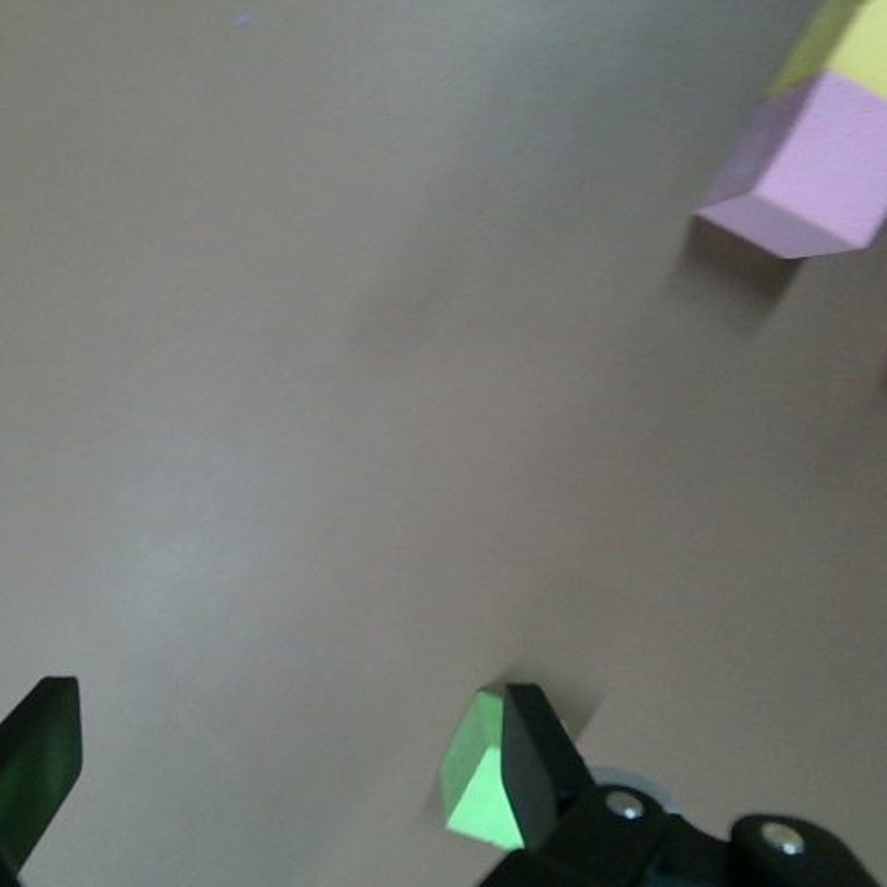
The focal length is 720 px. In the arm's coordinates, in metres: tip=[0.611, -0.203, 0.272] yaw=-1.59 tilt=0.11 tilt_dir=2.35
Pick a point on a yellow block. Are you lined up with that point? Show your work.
Yellow block: at (869, 41)
Where the gripper would land: (356, 477)
Offset right in the picture ≈ 0.241 m
Offset up in the picture ≈ 0.214 m
Picture right, in the arm's axes = (cos(yaw), sin(yaw)) = (cos(-1.59), sin(-1.59)) = (-0.019, -1.000)
Picture up, in the arm's axes = (-sin(yaw), cos(yaw)) = (1.000, -0.019)
Move = offset right · picture right + offset up · picture up = 0.241 · (-0.019, -1.000) + 0.214 · (1.000, -0.019) = (0.209, -0.245) m
Target = tip + move = (0.611, -0.203) + (0.209, -0.245) = (0.820, -0.448) m
Distance to move = √(0.209² + (-0.245)²) = 0.322 m
Lined up (within 0.02 m)? 0.322 ≥ 0.02, so no
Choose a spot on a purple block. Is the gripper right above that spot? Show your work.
Purple block: at (826, 156)
Where the gripper would land: (356, 477)
Offset right in the picture ≈ 0.225 m
Offset up in the picture ≈ 0.164 m
Picture right, in the arm's axes = (cos(yaw), sin(yaw)) = (cos(-1.59), sin(-1.59)) = (-0.019, -1.000)
Picture up, in the arm's axes = (-sin(yaw), cos(yaw)) = (1.000, -0.019)
Move = offset right · picture right + offset up · picture up = 0.225 · (-0.019, -1.000) + 0.164 · (1.000, -0.019) = (0.160, -0.228) m
Target = tip + move = (0.611, -0.203) + (0.160, -0.228) = (0.771, -0.431) m
Distance to move = √(0.160² + (-0.228)²) = 0.279 m
Lined up (within 0.02 m)? 0.279 ≥ 0.02, so no
